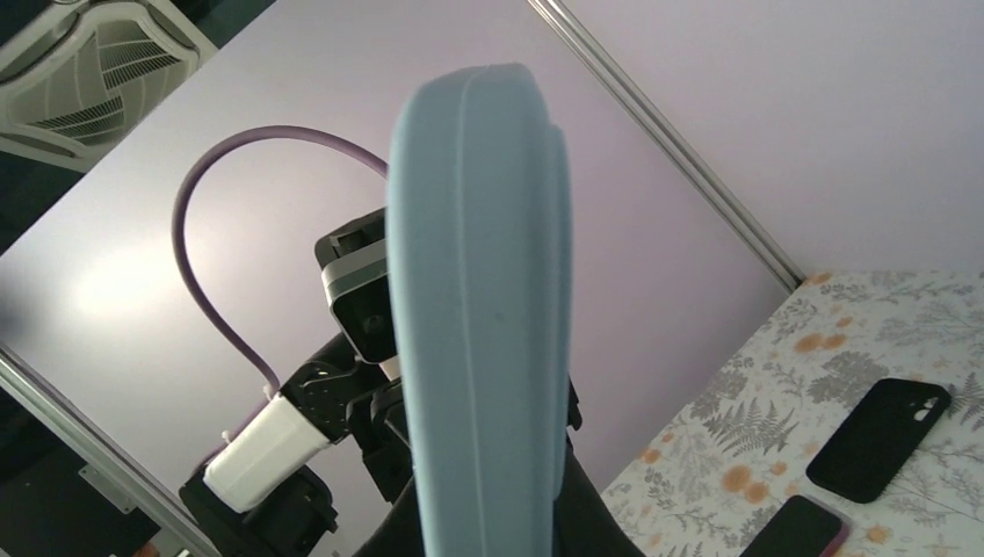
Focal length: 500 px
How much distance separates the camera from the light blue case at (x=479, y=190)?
5 centimetres.
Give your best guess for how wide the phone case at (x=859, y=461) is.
Close to 7 centimetres.
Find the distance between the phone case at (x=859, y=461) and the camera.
The depth is 51 centimetres.
